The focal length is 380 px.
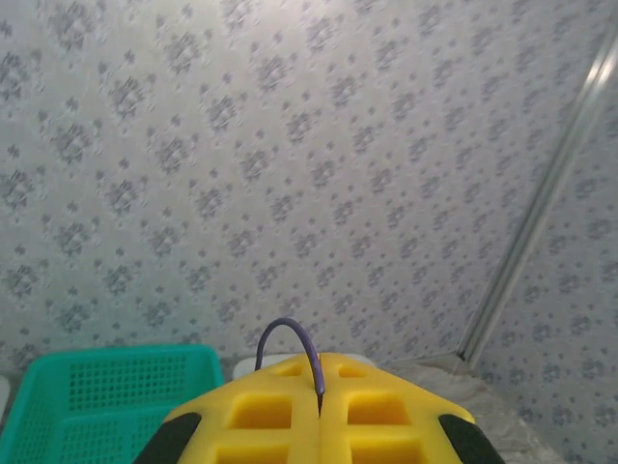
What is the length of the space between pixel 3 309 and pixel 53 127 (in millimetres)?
262

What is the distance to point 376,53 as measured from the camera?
0.565 m

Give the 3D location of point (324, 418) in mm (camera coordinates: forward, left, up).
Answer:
(62, -2, -31)

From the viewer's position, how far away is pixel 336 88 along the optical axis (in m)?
0.563

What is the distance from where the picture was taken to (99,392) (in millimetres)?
586

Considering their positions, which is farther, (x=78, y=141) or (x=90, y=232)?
(x=90, y=232)

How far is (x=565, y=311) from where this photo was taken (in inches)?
31.66

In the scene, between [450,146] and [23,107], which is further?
[450,146]

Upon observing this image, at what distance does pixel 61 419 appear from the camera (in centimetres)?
56.3

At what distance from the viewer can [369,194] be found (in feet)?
2.202

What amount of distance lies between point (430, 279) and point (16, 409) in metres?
0.737

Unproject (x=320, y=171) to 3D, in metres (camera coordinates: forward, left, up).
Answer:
(0.612, -0.010, 0.098)

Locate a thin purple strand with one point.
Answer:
(311, 353)

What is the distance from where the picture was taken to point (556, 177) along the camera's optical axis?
817 mm

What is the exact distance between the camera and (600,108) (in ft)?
2.488

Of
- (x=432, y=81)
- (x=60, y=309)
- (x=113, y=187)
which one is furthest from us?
(x=432, y=81)

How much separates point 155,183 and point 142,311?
21.1 centimetres

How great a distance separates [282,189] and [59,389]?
0.445 meters
